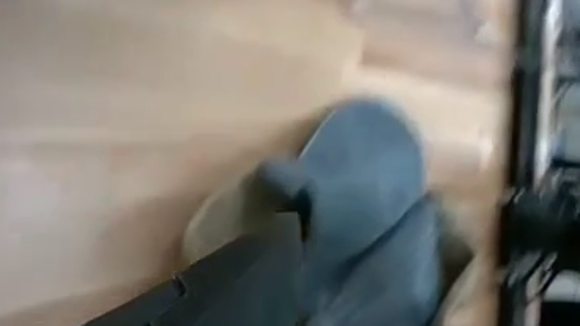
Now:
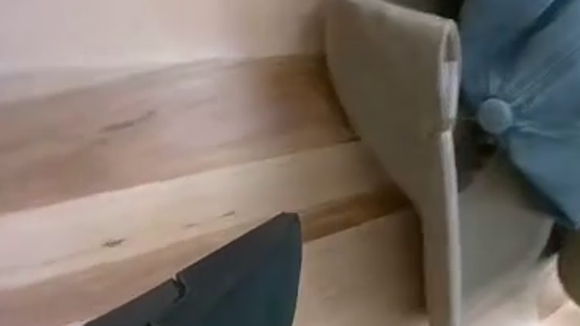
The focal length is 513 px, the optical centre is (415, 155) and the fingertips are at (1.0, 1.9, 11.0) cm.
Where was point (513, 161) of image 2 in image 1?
out of view
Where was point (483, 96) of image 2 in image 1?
[311, 311]
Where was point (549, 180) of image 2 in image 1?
out of view
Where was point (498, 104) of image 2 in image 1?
[323, 320]
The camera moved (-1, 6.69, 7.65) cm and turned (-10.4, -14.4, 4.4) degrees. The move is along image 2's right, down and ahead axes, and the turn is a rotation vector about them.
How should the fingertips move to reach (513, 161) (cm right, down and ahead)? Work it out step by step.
Match in image 1: out of view, so can't triangulate
Depth ≈ 25.5 cm
Right of the camera = (x - centre x) · depth / focal length = (513 - 415) · 25.5 / 513 = 4.9 cm
Down from the camera = (y - centre y) · depth / focal length = (161 - 155) · 25.5 / 513 = 0.3 cm
Offset = (right, down, depth) - fingertips = (4.9, 0.3, 25.5) - (1.0, 1.9, 11.0) = (3.9, -1.6, 14.5) cm
Would the fingertips close on that exact spot? no
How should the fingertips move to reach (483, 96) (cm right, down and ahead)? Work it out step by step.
Match in image 1: (311, 311)
Lens distortion: small
Without the rotation = (311, 311) rotated by (10.4, 14.4, -4.4) degrees = (451, 214)
Disparity in y = 214 - 96 = 118 px
Pixels from centre = 214 - 155 = 59 px
Depth = (focal length · move down - pixels from centre · move ahead) / disparity = (513 · 6.69 - 59 · 7.65) / 118 = (3431.97 - 451.35) / 118 = 2980.62 / 118 = 25.3 cm
Right of the camera = (x - centre x) · depth / focal length = (483 - 415) · 25.3 / 513 = 3.4 cm
Down from the camera = (y - centre y) · depth / focal length = (96 - 155) · 25.3 / 513 = -2.9 cm
Offset = (right, down, depth) - fingertips = (3.4, -2.9, 25.3) - (1.0, 1.9, 11.0) = (2.4, -4.8, 14.3) cm
Would the fingertips close on that exact spot? no
